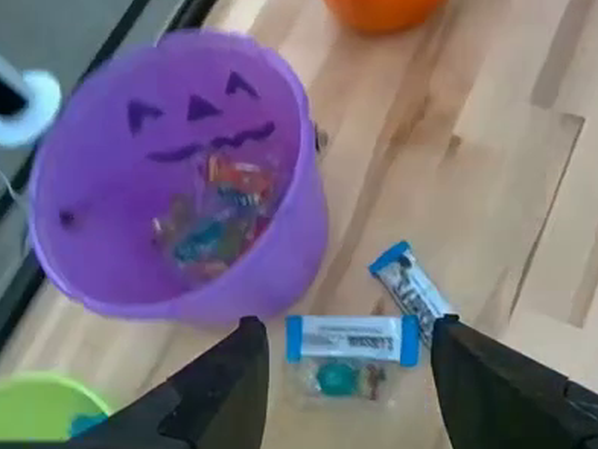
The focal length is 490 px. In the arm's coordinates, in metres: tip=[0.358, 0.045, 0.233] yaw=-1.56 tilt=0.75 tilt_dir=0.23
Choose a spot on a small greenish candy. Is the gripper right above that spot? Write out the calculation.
Small greenish candy: pixel (337, 376)
Going straight down, the gripper lands at: (398, 414)
Error right in the image ≈ -0.040 m
Error up in the image ≈ 0.025 m
Image right, in the arm's axes = (cos(yaw), sin(yaw)) = (cos(-1.56), sin(-1.56)) = (0.011, -1.000)
Image up, in the arm's axes = (-sin(yaw), cos(yaw)) = (1.000, 0.011)
Move = error right · image right + error up · image up = -0.040 · (0.011, -1.000) + 0.025 · (1.000, 0.011) = (0.025, 0.040) m
New position = tip + move = (0.358, 0.045) + (0.025, 0.040) = (0.383, 0.085) m
Distance to move = √(0.025² + 0.040²) = 0.047 m
Lined up (within 0.02 m)? 0.047 ≥ 0.02, so no
